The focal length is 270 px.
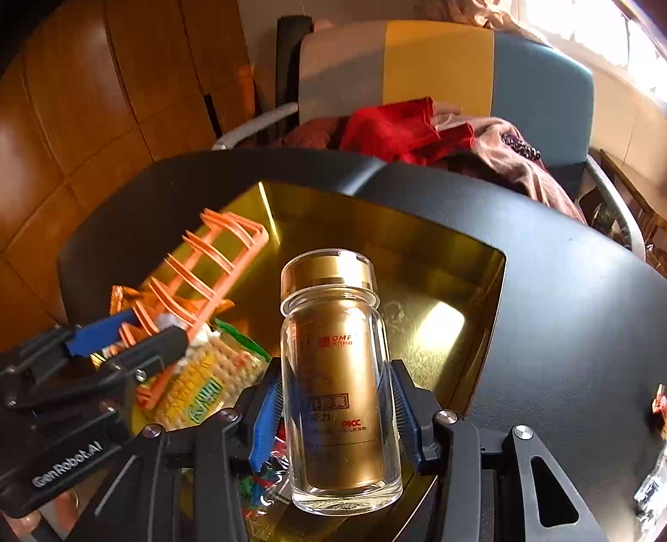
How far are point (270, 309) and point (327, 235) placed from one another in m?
0.11

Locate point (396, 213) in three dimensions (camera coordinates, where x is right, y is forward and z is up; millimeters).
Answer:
(57, 234, 52)

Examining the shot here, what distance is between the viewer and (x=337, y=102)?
35.06 inches

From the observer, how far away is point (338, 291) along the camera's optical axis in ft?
0.34

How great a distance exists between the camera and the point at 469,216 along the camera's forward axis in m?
0.31

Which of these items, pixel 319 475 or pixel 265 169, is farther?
pixel 265 169

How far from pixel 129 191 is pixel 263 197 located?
2.080 ft

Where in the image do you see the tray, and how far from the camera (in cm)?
(445, 251), 22.6 cm

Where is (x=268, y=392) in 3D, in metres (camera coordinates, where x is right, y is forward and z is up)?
(-0.024, 0.088, -0.044)

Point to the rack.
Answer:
[208,259]

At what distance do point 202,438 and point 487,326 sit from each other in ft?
0.58

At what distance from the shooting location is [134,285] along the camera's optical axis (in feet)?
0.99

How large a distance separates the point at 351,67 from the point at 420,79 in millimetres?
259

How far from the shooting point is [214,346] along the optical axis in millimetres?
157

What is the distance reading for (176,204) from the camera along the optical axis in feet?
1.47

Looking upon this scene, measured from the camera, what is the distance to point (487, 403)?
0.524 ft

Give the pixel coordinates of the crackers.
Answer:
(198, 389)

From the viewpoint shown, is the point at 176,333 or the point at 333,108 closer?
the point at 176,333

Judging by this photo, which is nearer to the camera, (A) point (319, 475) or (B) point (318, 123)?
(A) point (319, 475)

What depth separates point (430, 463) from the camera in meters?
0.06
